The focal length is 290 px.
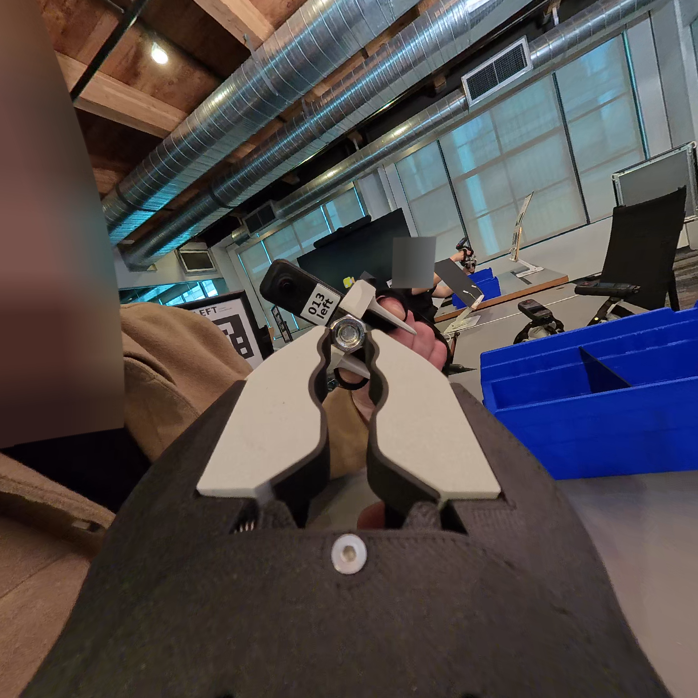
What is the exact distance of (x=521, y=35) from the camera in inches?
137.21

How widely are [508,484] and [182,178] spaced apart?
13.124ft

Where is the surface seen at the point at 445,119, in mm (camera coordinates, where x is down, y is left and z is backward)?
(-2953, -1235, -3761)

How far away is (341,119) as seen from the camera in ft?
9.84

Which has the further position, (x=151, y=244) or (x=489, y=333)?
(x=151, y=244)

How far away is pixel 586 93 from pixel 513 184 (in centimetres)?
120.4

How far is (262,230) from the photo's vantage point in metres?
4.98

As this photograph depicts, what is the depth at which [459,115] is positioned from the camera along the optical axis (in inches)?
147.33

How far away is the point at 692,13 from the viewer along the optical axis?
9.750 ft

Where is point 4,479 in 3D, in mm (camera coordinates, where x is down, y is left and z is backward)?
(82, 216, -183)

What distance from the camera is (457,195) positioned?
4.57 metres

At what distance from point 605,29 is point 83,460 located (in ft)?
17.73

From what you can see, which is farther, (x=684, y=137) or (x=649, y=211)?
(x=684, y=137)

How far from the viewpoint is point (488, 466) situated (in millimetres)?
69

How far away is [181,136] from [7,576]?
11.806 ft

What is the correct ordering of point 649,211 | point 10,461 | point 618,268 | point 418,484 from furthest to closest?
1. point 618,268
2. point 649,211
3. point 10,461
4. point 418,484

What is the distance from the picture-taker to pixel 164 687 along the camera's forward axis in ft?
0.12

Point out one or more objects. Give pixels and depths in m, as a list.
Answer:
- blue bin [604,396]: 0.275 m
- grey counter [642,548]: 0.236 m
- nut [346,334]: 0.145 m
